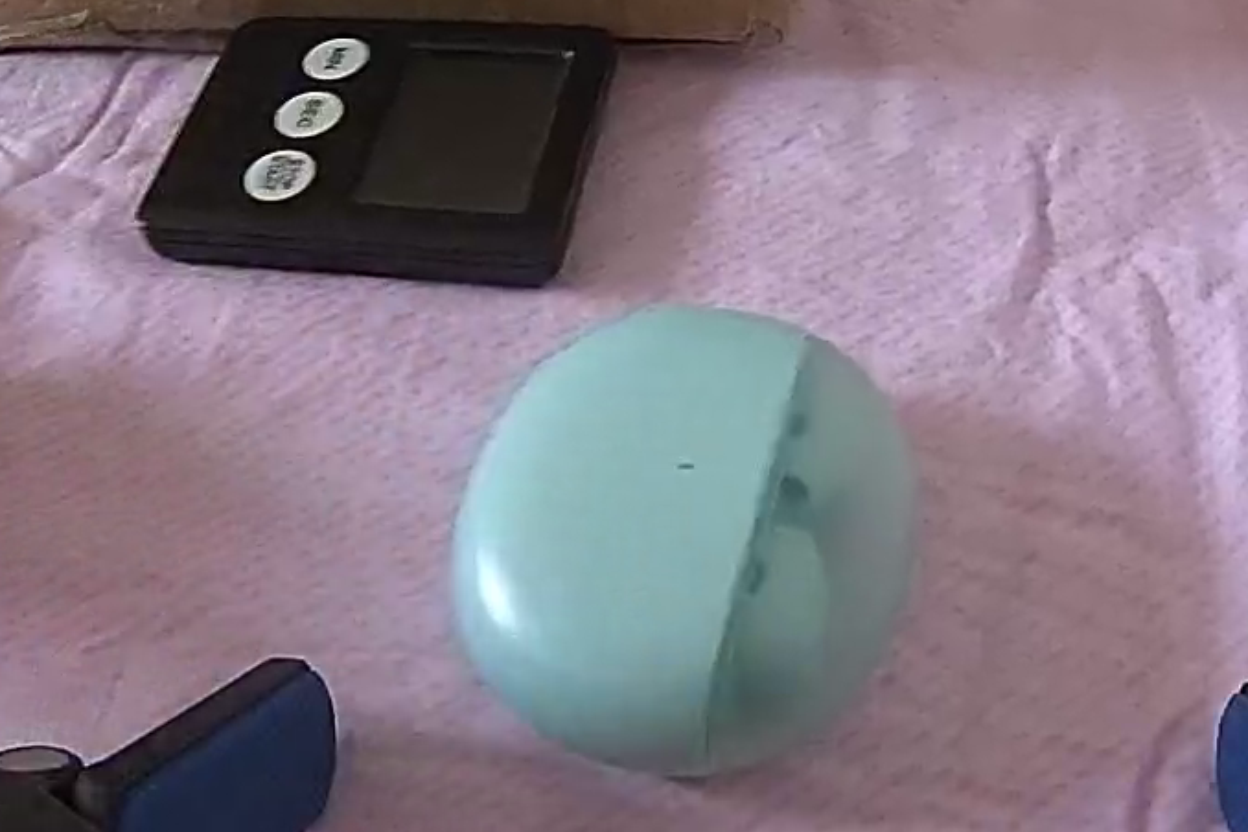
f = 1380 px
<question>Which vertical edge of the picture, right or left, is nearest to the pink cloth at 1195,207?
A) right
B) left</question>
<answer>A</answer>
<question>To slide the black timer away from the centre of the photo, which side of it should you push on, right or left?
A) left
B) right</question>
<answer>B</answer>
